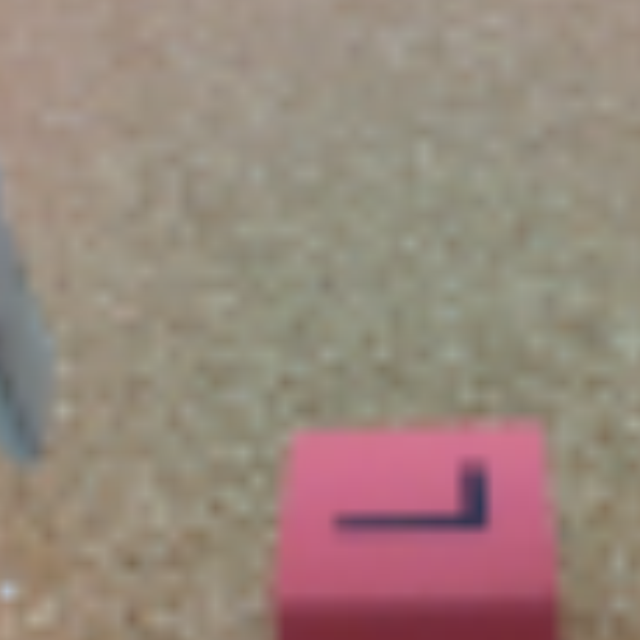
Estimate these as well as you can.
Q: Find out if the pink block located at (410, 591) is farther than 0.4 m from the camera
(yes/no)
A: No
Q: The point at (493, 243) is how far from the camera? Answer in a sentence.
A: Looking through the camera, the point at (493, 243) is about 0.294 m away.
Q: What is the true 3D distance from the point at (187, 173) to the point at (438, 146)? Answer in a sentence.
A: The vector from the point at (187, 173) to the point at (438, 146) has a length of 0.056 m.
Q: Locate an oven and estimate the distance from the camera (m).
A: I can't find the oven in this picture.
